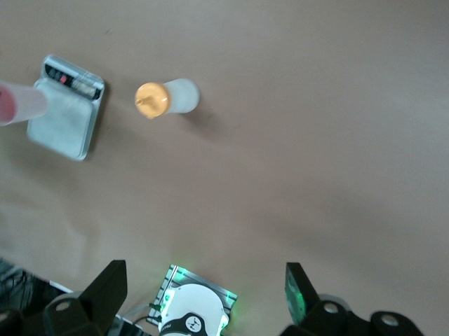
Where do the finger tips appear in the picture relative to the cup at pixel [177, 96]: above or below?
Below.

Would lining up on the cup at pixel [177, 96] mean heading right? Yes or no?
No.

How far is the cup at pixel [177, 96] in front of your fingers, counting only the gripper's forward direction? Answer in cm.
31.3 centimeters.

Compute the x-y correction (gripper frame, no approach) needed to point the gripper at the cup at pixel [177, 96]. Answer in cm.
Left by 6.9 centimeters, then up by 14.8 centimeters.

